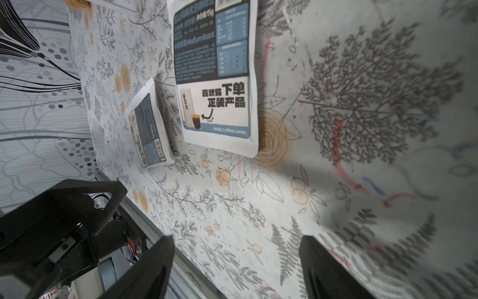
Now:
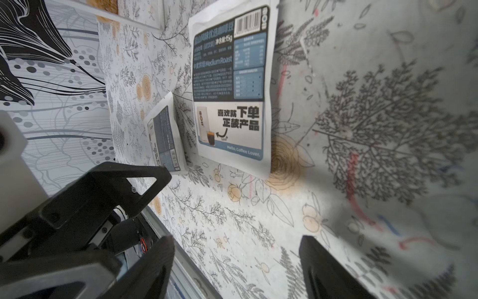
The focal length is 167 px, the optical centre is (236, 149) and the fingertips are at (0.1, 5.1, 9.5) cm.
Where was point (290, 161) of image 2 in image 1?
[277, 136]
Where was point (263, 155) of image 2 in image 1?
[250, 132]
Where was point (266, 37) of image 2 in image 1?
[248, 7]
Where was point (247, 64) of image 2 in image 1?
[230, 38]
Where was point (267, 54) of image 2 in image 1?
[250, 25]
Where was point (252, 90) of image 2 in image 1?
[236, 65]
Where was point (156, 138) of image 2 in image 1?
[139, 130]
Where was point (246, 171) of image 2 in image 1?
[234, 152]
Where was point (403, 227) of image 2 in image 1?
[386, 186]
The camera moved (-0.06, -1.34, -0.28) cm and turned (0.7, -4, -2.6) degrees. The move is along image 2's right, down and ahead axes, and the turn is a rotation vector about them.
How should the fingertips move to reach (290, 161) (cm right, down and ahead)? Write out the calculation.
In image 1: (277, 136)
Lens distortion: small
With the camera's turn undone = (277, 136) rotated by (-0.7, 4, 2.6) degrees = (290, 140)
Disparity in y = 140 - 161 = -21 px
Pixels from centre = 140 - 149 = -9 px
Depth = (focal length · move down - pixels from centre · move ahead) / disparity = (167 · (-1.34) - (-9) · (-0.28)) / (-21) = (-223.78 - 2.52) / (-21) = -226.3 / (-21) = 10.8 cm
Right of the camera = (x - centre x) · depth / focal length = (290 - 236) · 10.8 / 167 = 3.5 cm
Down from the camera = (y - centre y) · depth / focal length = (161 - 149) · 10.8 / 167 = 0.8 cm
From the fingertips = (right, down, depth) - fingertips = (3.5, 0.8, 10.8) - (0.1, 5.1, 9.5) = (3.4, -4.3, 1.3) cm
Is that point where the fingertips would close? no
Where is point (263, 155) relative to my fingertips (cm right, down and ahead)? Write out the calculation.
In image 1: (250, 132)
Lens distortion: small
With the camera's turn undone = (250, 132) rotated by (-0.7, 4, 2.6) degrees = (263, 135)
Disparity in y = 135 - 155 = -20 px
Pixels from centre = 135 - 149 = -14 px
Depth = (focal length · move down - pixels from centre · move ahead) / disparity = (167 · (-1.34) - (-14) · (-0.28)) / (-20) = (-223.78 - 3.92) / (-20) = -227.7 / (-20) = 11.4 cm
Right of the camera = (x - centre x) · depth / focal length = (263 - 236) · 11.4 / 167 = 1.8 cm
Down from the camera = (y - centre y) · depth / focal length = (155 - 149) · 11.4 / 167 = 0.4 cm
From the fingertips = (right, down, depth) - fingertips = (1.8, 0.4, 11.4) - (0.1, 5.1, 9.5) = (1.7, -4.7, 1.9) cm
Is that point where the fingertips would close? no
